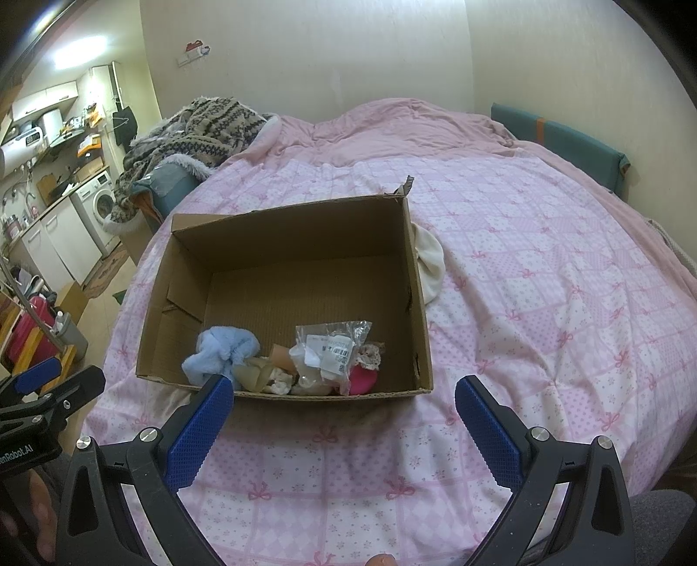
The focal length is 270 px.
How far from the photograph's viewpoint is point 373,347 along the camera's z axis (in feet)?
0.829

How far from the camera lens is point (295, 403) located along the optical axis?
0.871 feet

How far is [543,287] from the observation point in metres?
0.317

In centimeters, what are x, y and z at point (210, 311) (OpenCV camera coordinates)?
(-19.2, 1.4, 34.4)

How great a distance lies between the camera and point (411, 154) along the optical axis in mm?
887

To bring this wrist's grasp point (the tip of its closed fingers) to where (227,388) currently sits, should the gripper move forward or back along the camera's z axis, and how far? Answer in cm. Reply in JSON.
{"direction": "back", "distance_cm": 2.9}

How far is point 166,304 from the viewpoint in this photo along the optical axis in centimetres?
26.7

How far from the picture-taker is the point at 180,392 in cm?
28.8

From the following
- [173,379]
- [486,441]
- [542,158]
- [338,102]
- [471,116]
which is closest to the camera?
[486,441]

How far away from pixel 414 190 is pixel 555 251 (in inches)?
13.93

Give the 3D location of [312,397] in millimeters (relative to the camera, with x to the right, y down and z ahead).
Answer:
(-24, 69, 183)

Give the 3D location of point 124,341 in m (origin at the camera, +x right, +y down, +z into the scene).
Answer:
(-0.390, 0.070, 0.348)

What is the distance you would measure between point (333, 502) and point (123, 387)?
334 mm

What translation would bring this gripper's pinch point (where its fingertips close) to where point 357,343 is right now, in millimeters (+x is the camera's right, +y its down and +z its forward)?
(8, -3, 87)

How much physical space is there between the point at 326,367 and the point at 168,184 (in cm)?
63.3

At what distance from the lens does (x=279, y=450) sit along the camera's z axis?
230mm

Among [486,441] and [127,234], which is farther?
[127,234]

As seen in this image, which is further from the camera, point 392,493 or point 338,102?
point 338,102

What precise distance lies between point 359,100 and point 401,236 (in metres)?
1.594

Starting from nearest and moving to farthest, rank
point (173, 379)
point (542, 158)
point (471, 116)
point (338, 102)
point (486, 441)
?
point (486, 441), point (173, 379), point (542, 158), point (471, 116), point (338, 102)

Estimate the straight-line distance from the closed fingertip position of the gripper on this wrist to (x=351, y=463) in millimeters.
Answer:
140

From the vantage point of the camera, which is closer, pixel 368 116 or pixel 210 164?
pixel 210 164

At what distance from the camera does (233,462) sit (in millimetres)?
222

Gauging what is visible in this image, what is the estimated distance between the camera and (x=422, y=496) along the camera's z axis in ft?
0.568

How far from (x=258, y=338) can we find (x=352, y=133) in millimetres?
1285

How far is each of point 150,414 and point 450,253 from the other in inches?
19.28

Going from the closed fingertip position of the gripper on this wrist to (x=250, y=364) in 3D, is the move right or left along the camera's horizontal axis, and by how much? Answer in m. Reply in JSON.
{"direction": "left", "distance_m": 0.100}
